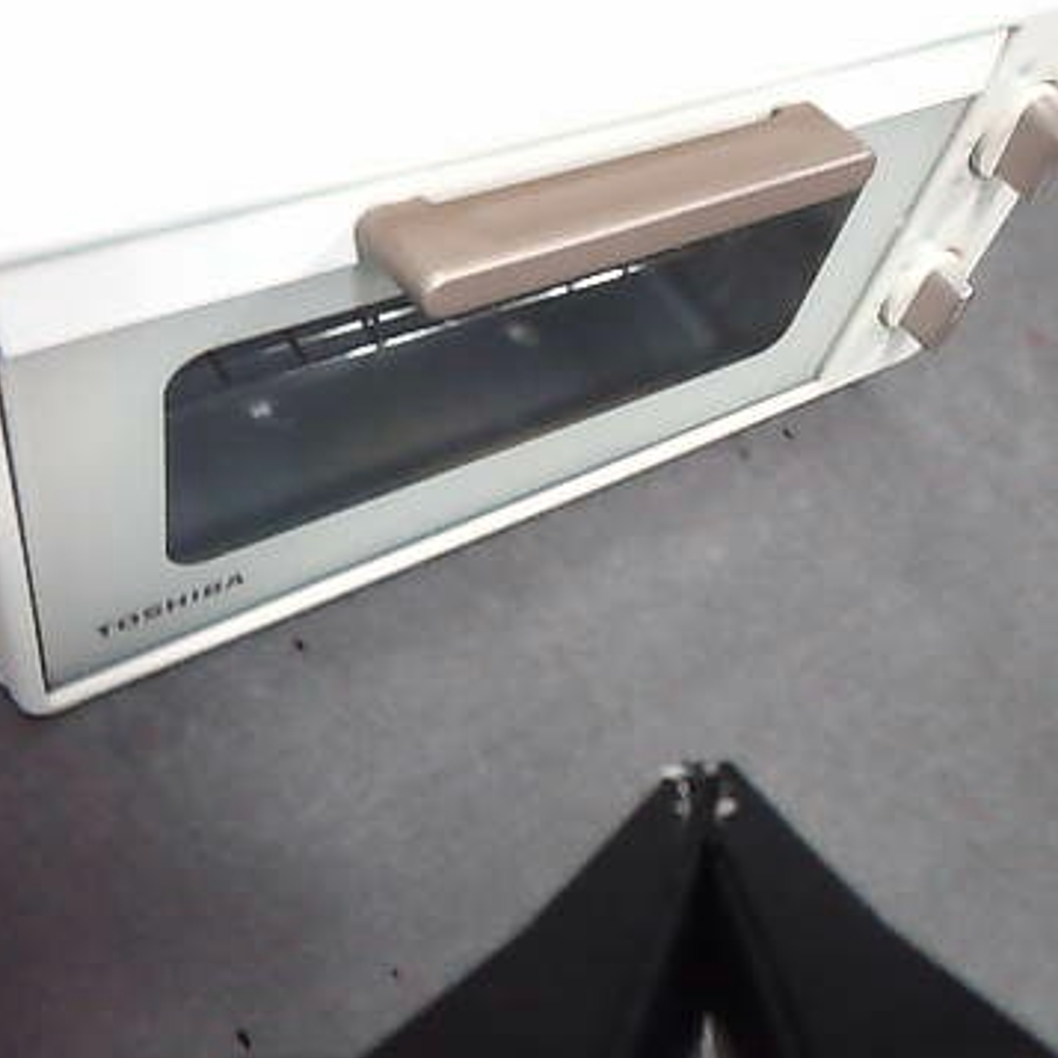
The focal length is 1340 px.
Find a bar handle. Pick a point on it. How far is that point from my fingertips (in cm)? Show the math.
Where the fingertips would meet: at (714, 861), depth ~ 12.3 cm
Bar handle: at (475, 253), depth ~ 28.0 cm
Ahead = object depth - fingertip depth = 28.0 - 12.3 = 15.7 cm
Right of the fingertips ~ -4.8 cm
Down from the fingertips ~ -8.9 cm
Total distance = sqrt(ahead**2 + right**2 + down**2) = sqrt(15.7**2 + (-4.8)**2 + (-8.9)**2) = 18.7 cm
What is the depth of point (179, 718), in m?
0.407
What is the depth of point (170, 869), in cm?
38.2
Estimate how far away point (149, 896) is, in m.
0.376
